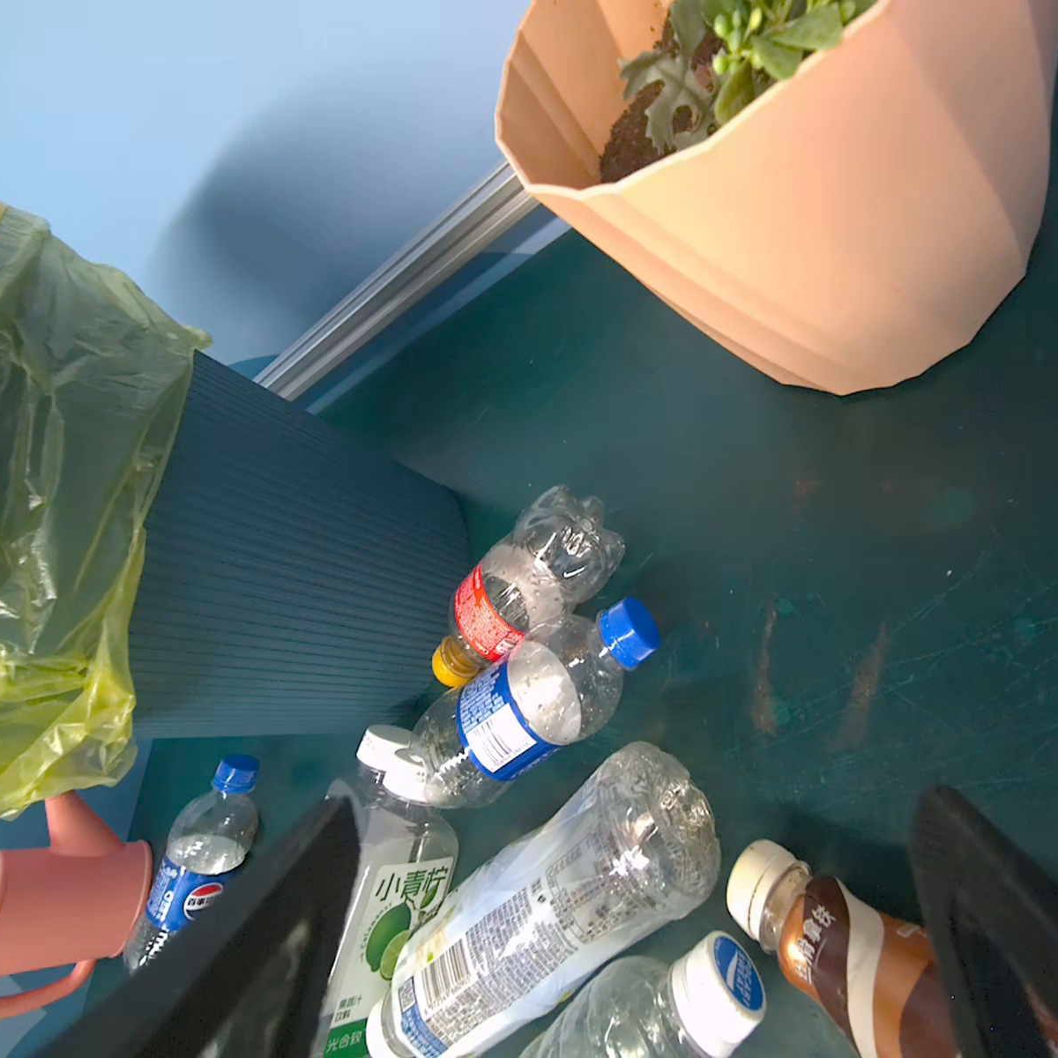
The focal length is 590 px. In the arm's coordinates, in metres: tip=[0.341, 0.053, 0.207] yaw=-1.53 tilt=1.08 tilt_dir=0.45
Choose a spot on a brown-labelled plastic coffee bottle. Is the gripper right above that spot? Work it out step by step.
Brown-labelled plastic coffee bottle: at (853, 957)
Going straight down, the gripper lands at: (906, 812)
Error right in the picture ≈ -0.018 m
Error up in the picture ≈ -0.040 m
Picture right, in the arm's axes = (cos(yaw), sin(yaw)) = (cos(-1.53), sin(-1.53)) = (0.041, -0.999)
Picture up, in the arm's axes = (-sin(yaw), cos(yaw)) = (0.999, 0.041)
Move = error right × picture right + error up × picture up = -0.018 × (0.041, -0.999) + (-0.040) × (0.999, 0.041) = (-0.041, 0.016) m
Target = tip + move = (0.341, 0.053) + (-0.041, 0.016) = (0.300, 0.069) m
Distance to move = √((-0.041)² + 0.016²) = 0.044 m
Lined up (within 0.02 m)? 0.044 ≥ 0.02, so no
